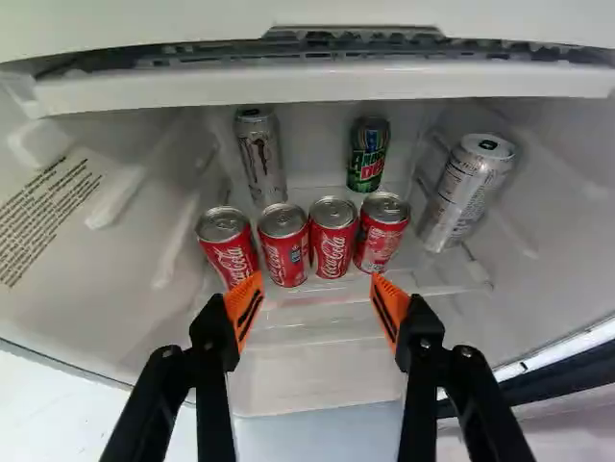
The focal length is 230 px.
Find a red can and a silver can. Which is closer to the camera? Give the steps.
Red can: pixel (223, 228), depth: about 24.3 cm
Silver can: pixel (255, 122), depth: about 30.4 cm
Comparison: 24.3 < 30.4
Answer: red can
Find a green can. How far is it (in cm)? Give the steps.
Position in the image: (370, 132)
Opposite edges: (350, 152), (385, 156)
Span in the image = sqrt((385 - 350)^2 + (156 - 152)^2) = 35 px
Physical span: about 5.8 cm
Distance = focal length * physical span / span in the image = 230 * 5.8 / 35 = 38.1 cm
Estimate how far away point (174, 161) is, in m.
0.268
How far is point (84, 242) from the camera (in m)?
0.153
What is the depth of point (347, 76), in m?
0.119
